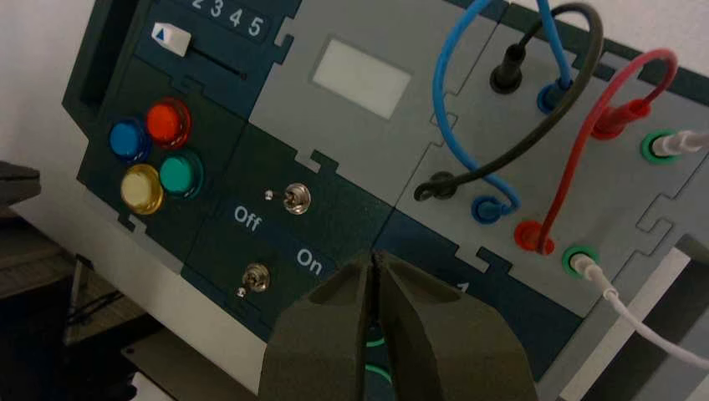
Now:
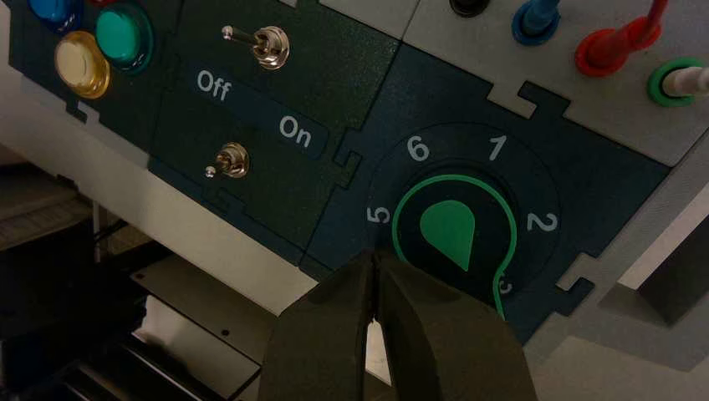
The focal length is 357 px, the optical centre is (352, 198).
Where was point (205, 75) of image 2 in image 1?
[241, 210]
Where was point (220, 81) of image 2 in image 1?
[253, 216]
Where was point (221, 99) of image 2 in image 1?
[252, 229]
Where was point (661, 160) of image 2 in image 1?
[576, 313]
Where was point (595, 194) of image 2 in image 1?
[532, 333]
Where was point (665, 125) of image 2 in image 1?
[576, 289]
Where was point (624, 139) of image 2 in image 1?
[550, 296]
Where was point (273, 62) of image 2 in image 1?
[298, 209]
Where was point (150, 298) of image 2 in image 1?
[137, 375]
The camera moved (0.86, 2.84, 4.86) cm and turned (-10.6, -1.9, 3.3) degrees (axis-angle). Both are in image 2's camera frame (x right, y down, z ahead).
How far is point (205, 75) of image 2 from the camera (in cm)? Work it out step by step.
Match in image 1: (241, 210)
Lens distortion: small
Corrected for the turn = (241, 210) rotated by (10.6, 1.9, -3.3) degrees = (252, 150)
Disparity in y = 150 - 75 = 75 px
Pixels from centre = 150 - 198 = -48 px
Depth = (focal length · move down - pixels from centre · move ahead) / disparity = (357 · 2.84 - (-48) · 4.86) / 75 = (1013.88 - (-233.28)) / 75 = 1247.16 / 75 = 16.6 cm
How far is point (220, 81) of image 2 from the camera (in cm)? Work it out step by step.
Match in image 1: (253, 216)
Lens distortion: small
Corrected for the turn = (253, 216) rotated by (10.6, 1.9, -3.3) degrees = (264, 155)
Disparity in y = 155 - 81 = 74 px
Pixels from centre = 155 - 198 = -43 px
Depth = (focal length · move down - pixels from centre · move ahead) / disparity = (357 · 2.84 - (-43) · 4.86) / 74 = (1013.88 - (-208.98)) / 74 = 1222.86 / 74 = 16.5 cm
